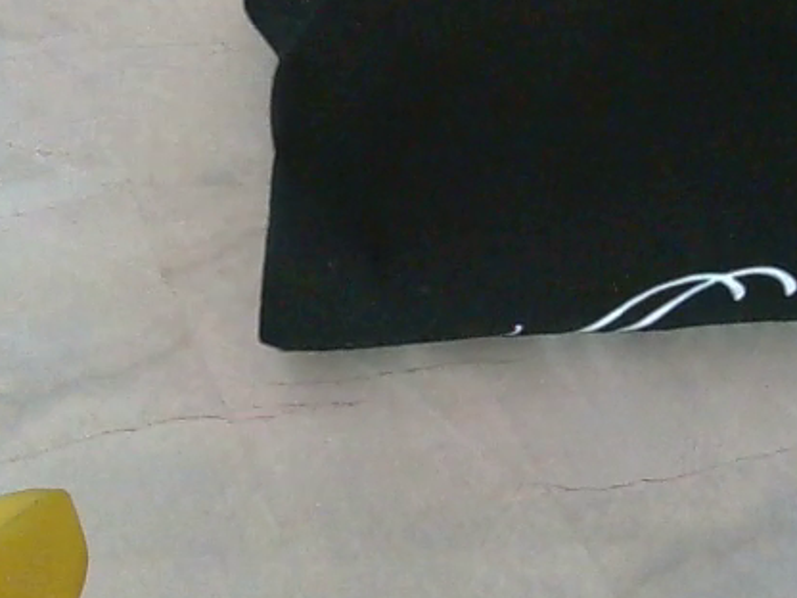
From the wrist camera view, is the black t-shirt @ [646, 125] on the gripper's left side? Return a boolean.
False
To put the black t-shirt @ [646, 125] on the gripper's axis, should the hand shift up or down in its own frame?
up
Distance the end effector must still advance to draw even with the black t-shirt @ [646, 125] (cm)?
9.4
